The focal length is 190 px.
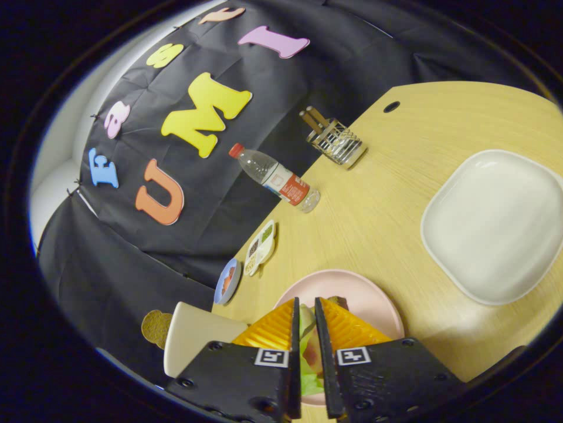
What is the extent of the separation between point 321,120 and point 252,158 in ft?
0.53

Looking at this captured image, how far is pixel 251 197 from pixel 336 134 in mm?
532

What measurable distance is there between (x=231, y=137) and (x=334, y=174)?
47.9 cm

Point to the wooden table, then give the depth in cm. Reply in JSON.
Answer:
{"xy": [377, 200], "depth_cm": 25.4}

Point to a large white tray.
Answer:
[497,225]

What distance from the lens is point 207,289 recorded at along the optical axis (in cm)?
93.5

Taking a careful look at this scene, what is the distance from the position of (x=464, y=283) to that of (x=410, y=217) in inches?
4.60

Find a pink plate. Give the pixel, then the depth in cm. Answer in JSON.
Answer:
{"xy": [365, 294], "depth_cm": 16.1}

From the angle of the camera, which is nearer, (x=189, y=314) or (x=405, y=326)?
(x=405, y=326)

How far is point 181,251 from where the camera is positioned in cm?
90.7

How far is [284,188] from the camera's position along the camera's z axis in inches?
15.66

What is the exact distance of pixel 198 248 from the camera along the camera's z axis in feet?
2.98

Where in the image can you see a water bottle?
(277, 175)

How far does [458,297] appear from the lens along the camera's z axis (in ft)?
0.26

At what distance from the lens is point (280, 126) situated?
26.29 inches

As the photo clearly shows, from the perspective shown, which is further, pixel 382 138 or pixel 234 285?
pixel 234 285

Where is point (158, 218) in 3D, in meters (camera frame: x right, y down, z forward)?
(-0.656, 0.036, 0.838)

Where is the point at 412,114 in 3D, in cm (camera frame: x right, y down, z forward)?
(28.6, -26.1, 29.7)

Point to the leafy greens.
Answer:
[311,384]

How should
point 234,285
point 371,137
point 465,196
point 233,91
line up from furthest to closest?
point 233,91
point 234,285
point 371,137
point 465,196

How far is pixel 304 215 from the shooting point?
45.2 cm

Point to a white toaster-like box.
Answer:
(192, 341)

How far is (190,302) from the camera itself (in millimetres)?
832
